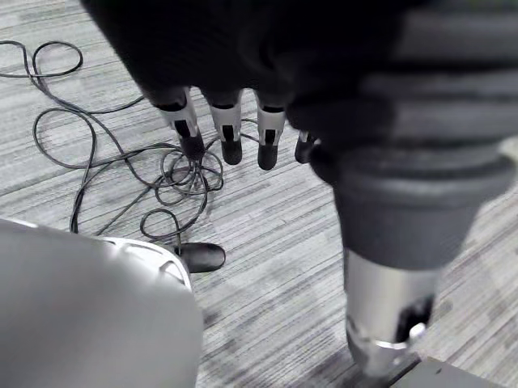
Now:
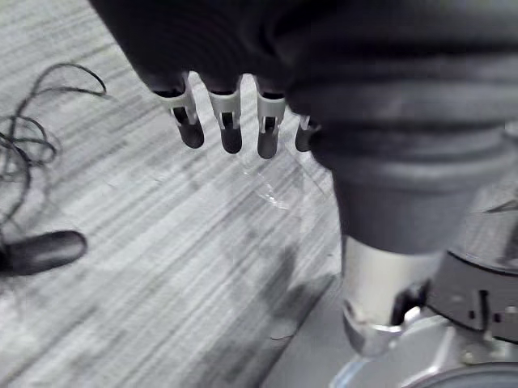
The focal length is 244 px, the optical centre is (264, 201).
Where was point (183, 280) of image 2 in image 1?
[284, 312]
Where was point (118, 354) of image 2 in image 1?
[225, 357]
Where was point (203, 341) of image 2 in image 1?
[288, 372]
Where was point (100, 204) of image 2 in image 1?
[240, 229]
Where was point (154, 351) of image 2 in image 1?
[250, 365]
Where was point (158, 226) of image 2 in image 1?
[276, 260]
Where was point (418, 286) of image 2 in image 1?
on the gripper
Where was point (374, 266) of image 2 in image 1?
on the gripper
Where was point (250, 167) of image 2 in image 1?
hidden
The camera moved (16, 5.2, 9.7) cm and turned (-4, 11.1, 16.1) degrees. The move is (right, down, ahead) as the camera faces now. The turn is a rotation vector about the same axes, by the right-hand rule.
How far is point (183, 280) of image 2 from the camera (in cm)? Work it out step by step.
Same point in image 1: (284, 312)
Lens distortion: small
Without the rotation = (284, 312) rotated by (4, -11.1, -16.1) degrees = (264, 288)
Parallax in x = 264 - 183 = 81 px
Pixels from centre = 264 - 264 = 0 px
Depth = (focal length * move right - pixels from centre * move ahead) / parallax = (244 * 16 - 0 * 9.7) / 81 = (3904 - 0) / 81 = 3904 / 81 = 48.2 cm
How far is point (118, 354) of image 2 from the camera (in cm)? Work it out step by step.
Same point in image 1: (225, 357)
Lens distortion: small
Without the rotation = (225, 357) rotated by (4, -11.1, -16.1) degrees = (221, 350)
Parallax in x = 221 - 118 = 103 px
Pixels from centre = 221 - 264 = -43 px
Depth = (focal length * move right - pixels from centre * move ahead) / parallax = (244 * 16 - (-43) * 9.7) / 103 = (3904 - (-417.1)) / 103 = 4321.1 / 103 = 42.0 cm
